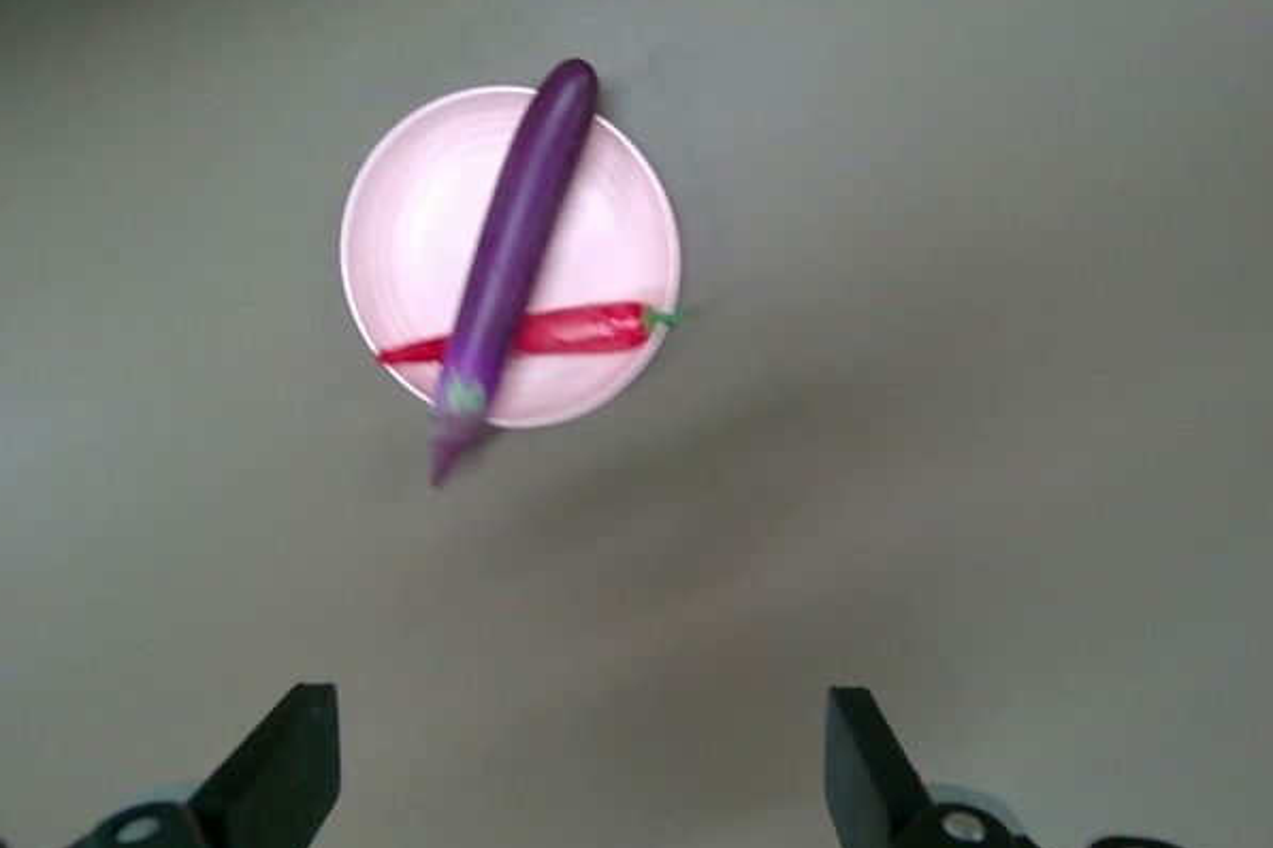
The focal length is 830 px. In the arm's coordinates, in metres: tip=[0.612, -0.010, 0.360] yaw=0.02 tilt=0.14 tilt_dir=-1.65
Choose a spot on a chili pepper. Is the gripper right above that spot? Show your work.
Chili pepper: pixel (619, 324)
Going straight down, the gripper lands at: (628, 367)
Gap right in the picture ~ -0.005 m
Gap up in the picture ~ 0.026 m
Picture right, in the arm's axes = (cos(yaw), sin(yaw)) = (cos(0.02), sin(0.02)) = (1.000, 0.020)
Picture up, in the arm's axes = (-sin(yaw), cos(yaw)) = (-0.020, 1.000)
Move = gap right * picture right + gap up * picture up = -0.005 * (1.000, 0.020) + 0.026 * (-0.020, 1.000) = (-0.006, 0.026) m
New position = tip + move = (0.612, -0.010) + (-0.006, 0.026) = (0.606, 0.016) m
Distance to move = sqrt((-0.006)**2 + 0.026**2) = 0.027 m
Lined up (within 0.02 m)? 0.027 >= 0.02, so no
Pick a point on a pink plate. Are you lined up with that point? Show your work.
Pink plate: pixel (425, 182)
Going straight down, the gripper lands at: (628, 367)
Gap right in the picture ~ -0.118 m
Gap up in the picture ~ 0.112 m
Picture right, in the arm's axes = (cos(yaw), sin(yaw)) = (cos(0.02), sin(0.02)) = (1.000, 0.020)
Picture up, in the arm's axes = (-sin(yaw), cos(yaw)) = (-0.020, 1.000)
Move = gap right * picture right + gap up * picture up = -0.118 * (1.000, 0.020) + 0.112 * (-0.020, 1.000) = (-0.120, 0.110) m
New position = tip + move = (0.612, -0.010) + (-0.120, 0.110) = (0.492, 0.100) m
Distance to move = sqrt((-0.120)**2 + 0.110**2) = 0.163 m
Lined up (within 0.02 m)? 0.163 >= 0.02, so no
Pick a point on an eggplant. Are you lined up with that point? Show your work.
Eggplant: pixel (553, 128)
Going straight down, the gripper lands at: (628, 367)
Gap right in the picture ~ -0.038 m
Gap up in the picture ~ 0.139 m
Picture right, in the arm's axes = (cos(yaw), sin(yaw)) = (cos(0.02), sin(0.02)) = (1.000, 0.020)
Picture up, in the arm's axes = (-sin(yaw), cos(yaw)) = (-0.020, 1.000)
Move = gap right * picture right + gap up * picture up = -0.038 * (1.000, 0.020) + 0.139 * (-0.020, 1.000) = (-0.041, 0.138) m
New position = tip + move = (0.612, -0.010) + (-0.041, 0.138) = (0.571, 0.128) m
Distance to move = sqrt((-0.041)**2 + 0.138**2) = 0.144 m
Lined up (within 0.02 m)? 0.144 >= 0.02, so no
